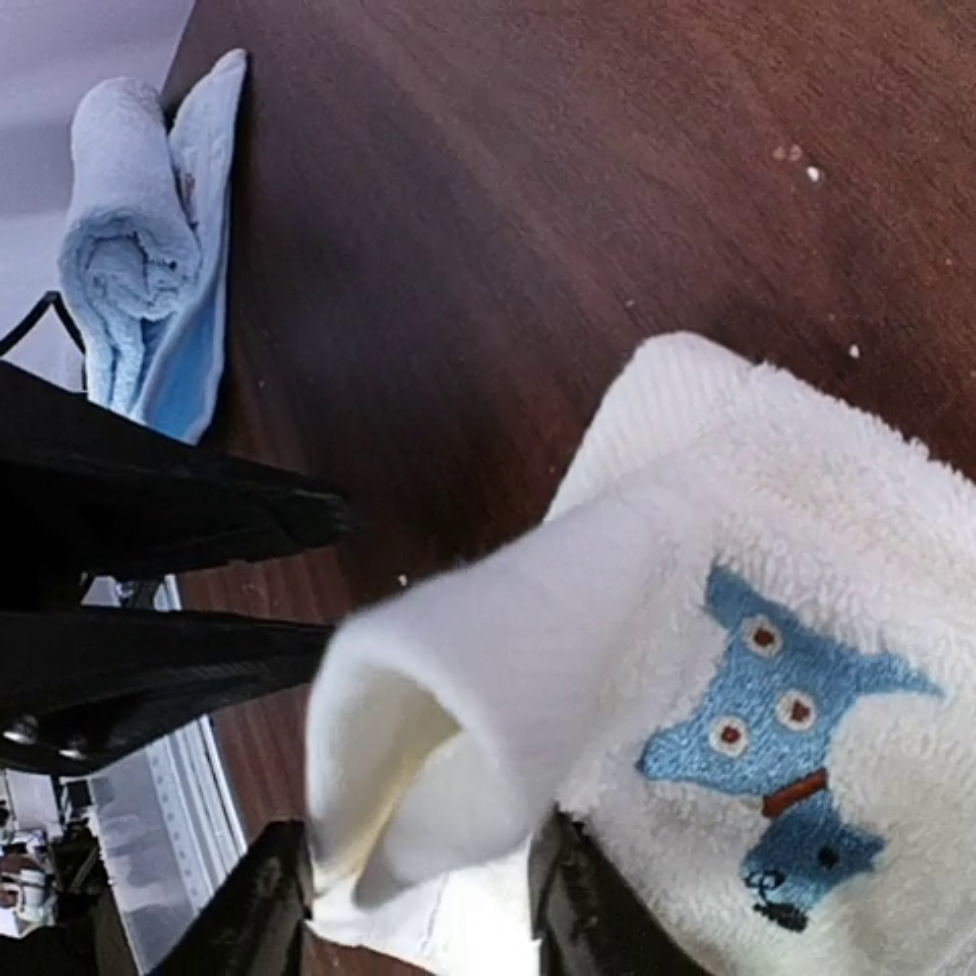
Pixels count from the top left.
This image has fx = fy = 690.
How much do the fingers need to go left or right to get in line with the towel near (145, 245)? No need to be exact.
From here, 4 in left.

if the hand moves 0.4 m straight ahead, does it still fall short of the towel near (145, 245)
No.

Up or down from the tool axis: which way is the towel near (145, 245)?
It's up.

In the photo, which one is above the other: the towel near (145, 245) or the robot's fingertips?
In the photo, the towel near (145, 245) is above the robot's fingertips.

